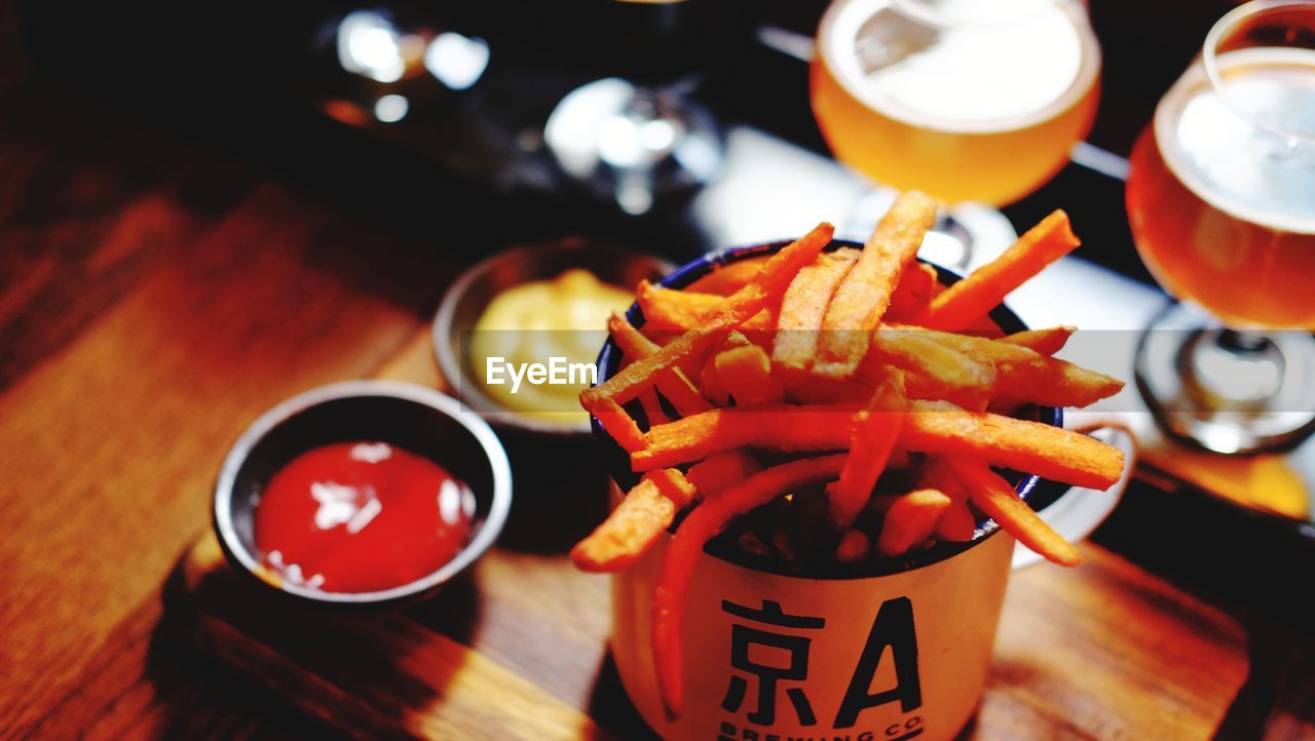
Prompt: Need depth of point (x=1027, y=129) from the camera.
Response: About 17.5 inches.

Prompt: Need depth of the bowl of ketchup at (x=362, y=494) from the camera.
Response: About 16.7 inches.

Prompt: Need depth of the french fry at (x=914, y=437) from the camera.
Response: About 12.6 inches.

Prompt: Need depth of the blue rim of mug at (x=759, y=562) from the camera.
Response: About 12.8 inches.

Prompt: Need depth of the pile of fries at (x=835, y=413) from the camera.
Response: About 12.7 inches.

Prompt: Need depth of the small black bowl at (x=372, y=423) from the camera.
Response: About 17.2 inches.

